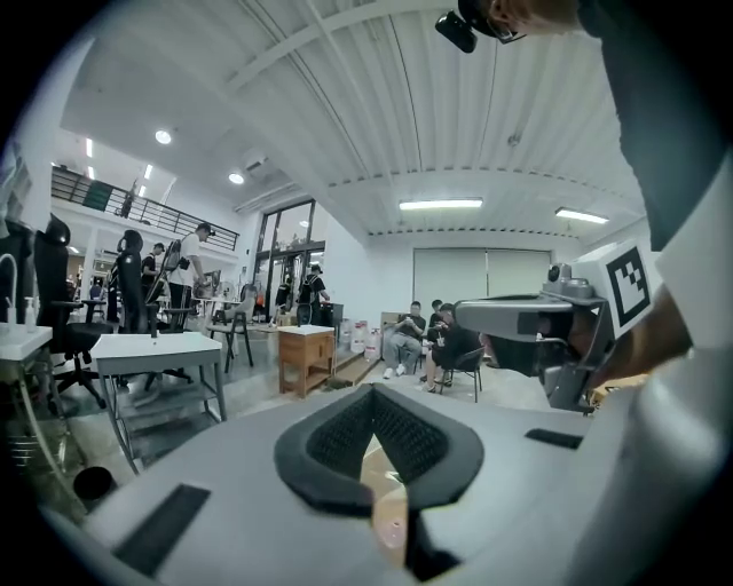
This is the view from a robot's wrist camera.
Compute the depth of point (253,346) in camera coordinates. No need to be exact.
249 cm
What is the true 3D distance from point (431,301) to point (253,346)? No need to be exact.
354 cm
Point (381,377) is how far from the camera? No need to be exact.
242 cm
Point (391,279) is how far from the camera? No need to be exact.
386 cm
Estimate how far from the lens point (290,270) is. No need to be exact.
515 cm
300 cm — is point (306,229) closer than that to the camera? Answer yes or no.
no
